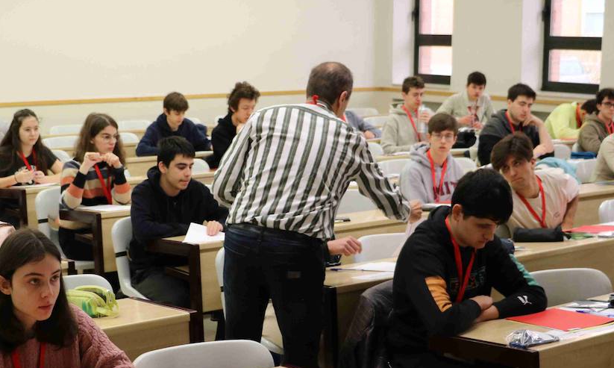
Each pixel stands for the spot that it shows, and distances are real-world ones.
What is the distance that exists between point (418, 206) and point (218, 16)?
7.94m

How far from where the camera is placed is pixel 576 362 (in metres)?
3.20

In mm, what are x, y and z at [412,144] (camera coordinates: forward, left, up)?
(8677, -938, 350)

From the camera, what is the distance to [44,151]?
6822 millimetres

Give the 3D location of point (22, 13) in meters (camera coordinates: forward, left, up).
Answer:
(10.52, 3.13, 1.87)

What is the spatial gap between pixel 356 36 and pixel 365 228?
822cm

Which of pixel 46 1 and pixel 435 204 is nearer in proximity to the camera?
pixel 435 204

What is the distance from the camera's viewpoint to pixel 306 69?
1285cm

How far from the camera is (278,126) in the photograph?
3.75 metres

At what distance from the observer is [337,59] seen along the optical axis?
1297cm

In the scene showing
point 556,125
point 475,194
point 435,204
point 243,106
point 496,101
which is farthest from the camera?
point 496,101

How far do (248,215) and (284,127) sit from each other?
0.37 meters

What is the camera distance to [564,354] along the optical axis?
3150 millimetres

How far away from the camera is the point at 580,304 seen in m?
3.67

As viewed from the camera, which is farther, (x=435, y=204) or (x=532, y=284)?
(x=435, y=204)

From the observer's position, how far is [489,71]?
11.7 meters

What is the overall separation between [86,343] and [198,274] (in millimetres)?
1928

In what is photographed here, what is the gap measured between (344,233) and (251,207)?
1632 mm

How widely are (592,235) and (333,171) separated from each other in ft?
5.99

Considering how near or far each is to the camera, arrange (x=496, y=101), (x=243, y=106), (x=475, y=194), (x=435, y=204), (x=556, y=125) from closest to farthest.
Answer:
(x=475, y=194) → (x=435, y=204) → (x=243, y=106) → (x=556, y=125) → (x=496, y=101)

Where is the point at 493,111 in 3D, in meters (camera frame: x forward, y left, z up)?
(10.20, -1.93, 0.75)

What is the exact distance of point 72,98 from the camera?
35.8 feet
